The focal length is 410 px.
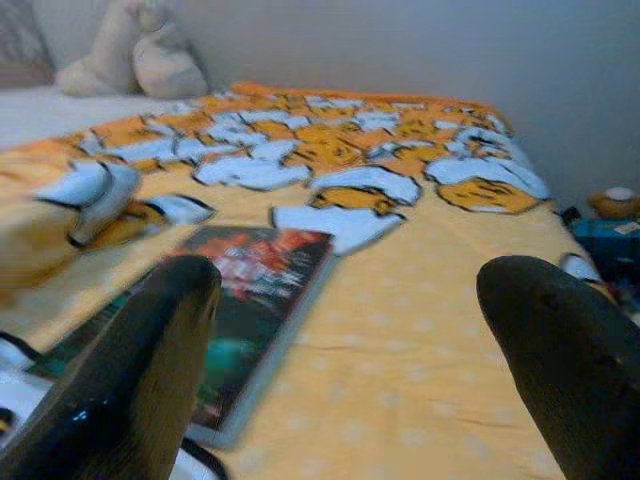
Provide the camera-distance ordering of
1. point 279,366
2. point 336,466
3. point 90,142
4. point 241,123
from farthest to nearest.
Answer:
1. point 241,123
2. point 90,142
3. point 279,366
4. point 336,466

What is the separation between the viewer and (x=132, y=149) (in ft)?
2.220

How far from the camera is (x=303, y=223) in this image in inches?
16.35

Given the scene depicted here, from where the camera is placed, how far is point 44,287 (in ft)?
1.059

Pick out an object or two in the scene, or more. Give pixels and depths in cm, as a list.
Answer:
- book (241, 311): 27.9 cm

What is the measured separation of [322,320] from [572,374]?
8.41 inches

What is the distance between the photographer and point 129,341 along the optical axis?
0.062 m

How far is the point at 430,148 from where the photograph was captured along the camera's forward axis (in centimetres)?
70.8

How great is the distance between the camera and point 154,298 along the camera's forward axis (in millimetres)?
73

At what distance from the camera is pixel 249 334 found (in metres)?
0.259

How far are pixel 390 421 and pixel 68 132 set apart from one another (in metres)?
0.904

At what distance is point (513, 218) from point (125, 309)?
18.38 inches

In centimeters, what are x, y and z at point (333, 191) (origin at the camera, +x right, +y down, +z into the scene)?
(1.7, -5.6, 50.7)

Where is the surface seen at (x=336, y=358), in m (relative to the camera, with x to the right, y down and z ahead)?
(0.010, 0.075, 0.249)

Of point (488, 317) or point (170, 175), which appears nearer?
point (488, 317)

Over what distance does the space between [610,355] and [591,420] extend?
0.012 meters

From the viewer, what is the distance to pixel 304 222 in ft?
1.372

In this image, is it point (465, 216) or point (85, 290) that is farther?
point (465, 216)
